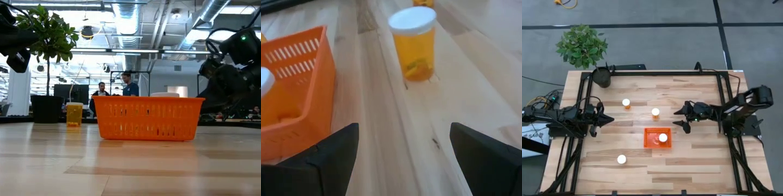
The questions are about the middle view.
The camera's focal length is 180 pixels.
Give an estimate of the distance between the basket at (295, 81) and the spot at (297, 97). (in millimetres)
36 millimetres.
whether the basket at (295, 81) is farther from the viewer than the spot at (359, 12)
No.
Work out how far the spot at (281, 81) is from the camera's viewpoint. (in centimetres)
25.1 centimetres.
